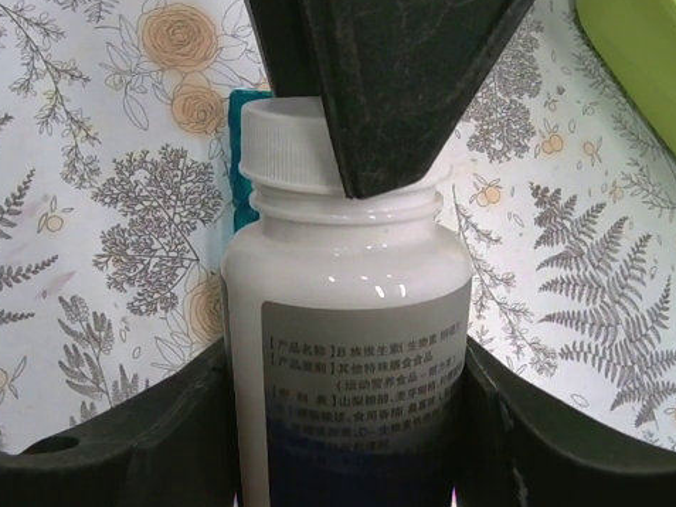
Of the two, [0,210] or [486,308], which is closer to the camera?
[0,210]

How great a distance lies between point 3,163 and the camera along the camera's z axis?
0.263 meters

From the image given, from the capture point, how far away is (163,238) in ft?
0.896

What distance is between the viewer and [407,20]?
2.94 inches

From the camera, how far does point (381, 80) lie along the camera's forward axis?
0.077 metres

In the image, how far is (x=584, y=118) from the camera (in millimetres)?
352

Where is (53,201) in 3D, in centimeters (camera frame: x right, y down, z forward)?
(-13.4, -2.4, 26.4)

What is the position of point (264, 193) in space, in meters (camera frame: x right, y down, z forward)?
(-0.013, -0.011, 0.100)

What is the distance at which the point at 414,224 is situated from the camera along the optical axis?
99 mm

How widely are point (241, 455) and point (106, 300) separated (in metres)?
0.173

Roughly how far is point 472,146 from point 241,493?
0.848 feet

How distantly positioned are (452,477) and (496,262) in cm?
21.5

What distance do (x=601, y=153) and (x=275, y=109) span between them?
313 millimetres

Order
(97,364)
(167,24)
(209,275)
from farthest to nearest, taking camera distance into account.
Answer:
(167,24) > (209,275) > (97,364)

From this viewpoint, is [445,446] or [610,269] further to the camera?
[610,269]

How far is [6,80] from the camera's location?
0.889 ft

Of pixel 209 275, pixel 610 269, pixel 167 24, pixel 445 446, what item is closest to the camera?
pixel 445 446

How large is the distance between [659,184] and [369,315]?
0.338m

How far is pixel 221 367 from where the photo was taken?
114 mm

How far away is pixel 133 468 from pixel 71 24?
0.921 ft

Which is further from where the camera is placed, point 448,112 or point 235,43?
point 235,43

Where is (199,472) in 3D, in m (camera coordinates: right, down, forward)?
(-0.023, 0.037, 0.093)

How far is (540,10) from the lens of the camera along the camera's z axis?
36.1 cm
